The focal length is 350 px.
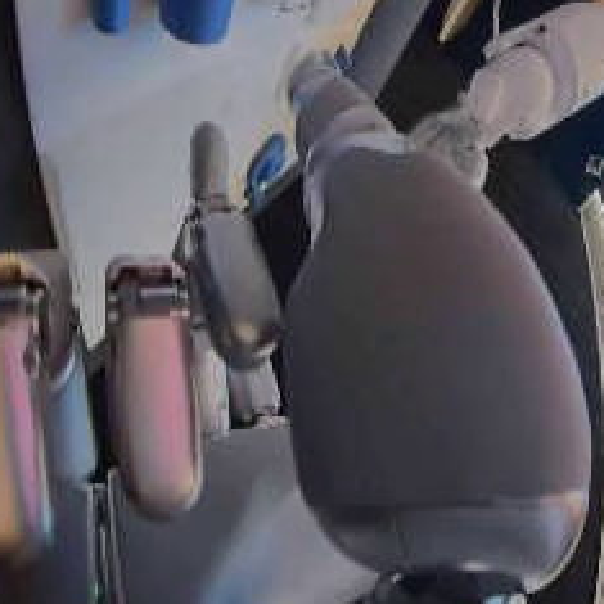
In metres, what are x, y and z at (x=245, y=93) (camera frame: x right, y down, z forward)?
(-0.044, -0.130, 0.246)

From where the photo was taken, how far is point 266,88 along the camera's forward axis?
0.271 meters

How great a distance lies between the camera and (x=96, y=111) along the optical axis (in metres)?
0.134

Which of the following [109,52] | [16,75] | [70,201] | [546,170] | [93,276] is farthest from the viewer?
[546,170]

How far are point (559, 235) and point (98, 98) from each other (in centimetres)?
279.1

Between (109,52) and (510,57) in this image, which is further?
(510,57)

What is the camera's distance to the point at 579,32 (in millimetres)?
296

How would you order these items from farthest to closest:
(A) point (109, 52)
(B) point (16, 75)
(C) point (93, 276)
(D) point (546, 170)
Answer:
1. (D) point (546, 170)
2. (C) point (93, 276)
3. (A) point (109, 52)
4. (B) point (16, 75)

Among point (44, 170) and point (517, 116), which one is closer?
point (44, 170)

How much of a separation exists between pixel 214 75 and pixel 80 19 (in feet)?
0.361

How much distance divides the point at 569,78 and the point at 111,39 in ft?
1.558

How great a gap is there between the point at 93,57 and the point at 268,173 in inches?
10.63

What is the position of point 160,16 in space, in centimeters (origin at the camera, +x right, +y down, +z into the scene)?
(-6.2, -9.7, 12.0)

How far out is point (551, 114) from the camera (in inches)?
13.00

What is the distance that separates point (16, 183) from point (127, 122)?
2.51 inches

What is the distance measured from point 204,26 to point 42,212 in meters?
0.116

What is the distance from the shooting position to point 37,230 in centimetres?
15.1

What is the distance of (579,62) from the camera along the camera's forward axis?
30.4 cm

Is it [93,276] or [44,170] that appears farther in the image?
[93,276]

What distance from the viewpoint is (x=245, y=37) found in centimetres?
19.4

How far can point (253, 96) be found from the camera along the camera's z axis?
262mm

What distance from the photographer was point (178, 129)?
0.202m

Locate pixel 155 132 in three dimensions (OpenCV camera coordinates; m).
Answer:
(-0.088, -0.079, 0.184)
